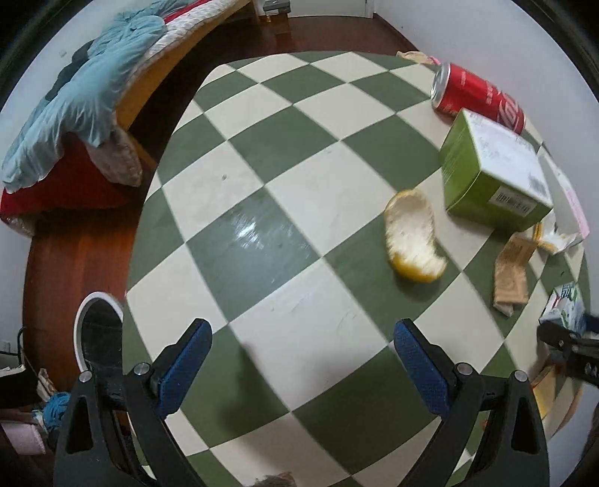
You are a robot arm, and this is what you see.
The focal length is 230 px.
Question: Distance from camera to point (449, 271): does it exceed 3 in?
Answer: Yes.

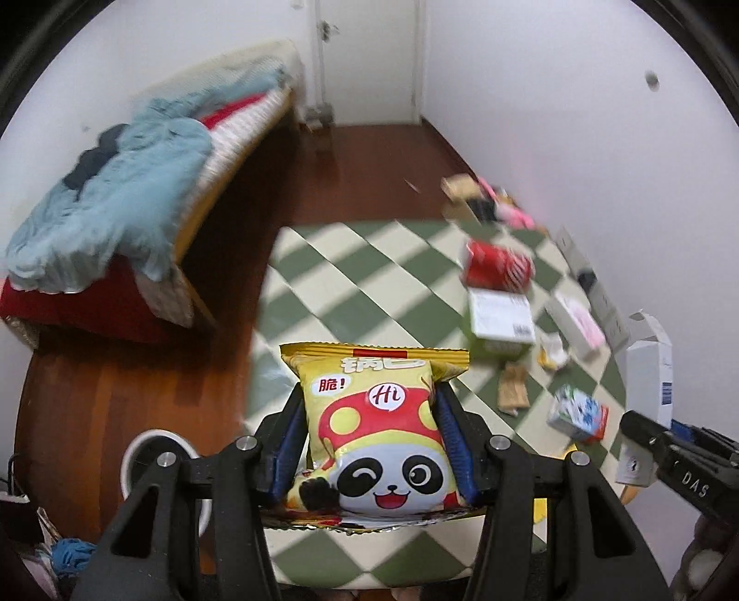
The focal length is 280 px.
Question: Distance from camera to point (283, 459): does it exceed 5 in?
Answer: No.

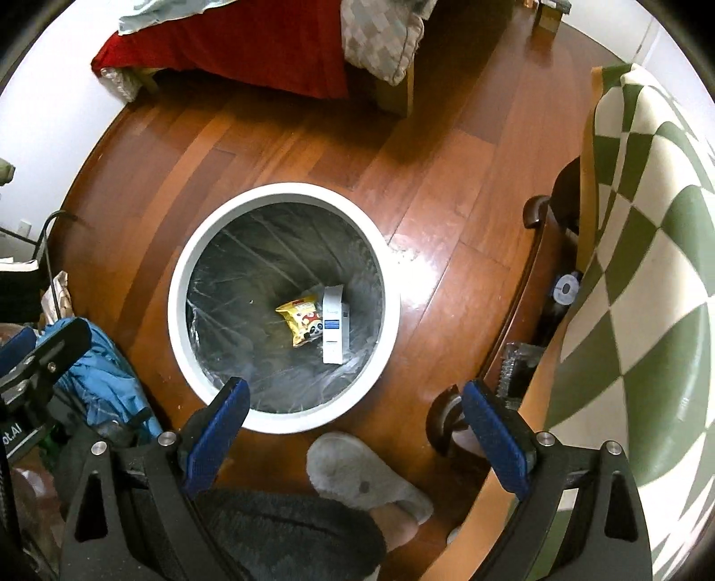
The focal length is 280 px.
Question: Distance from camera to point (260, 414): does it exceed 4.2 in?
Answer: Yes.

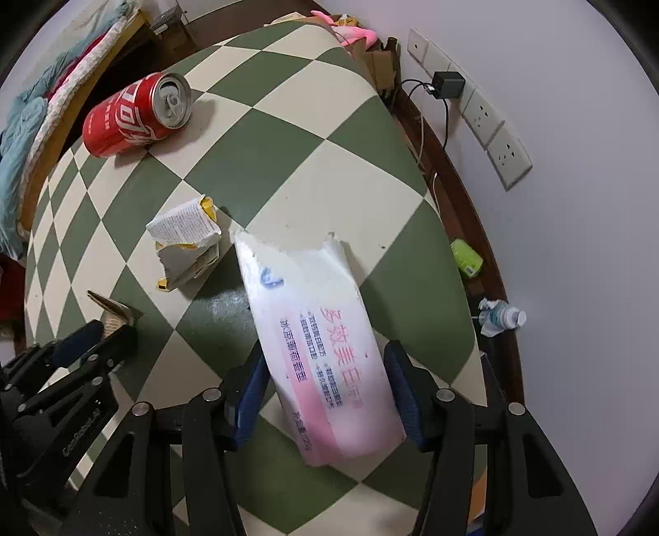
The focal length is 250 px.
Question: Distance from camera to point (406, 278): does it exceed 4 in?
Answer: Yes.

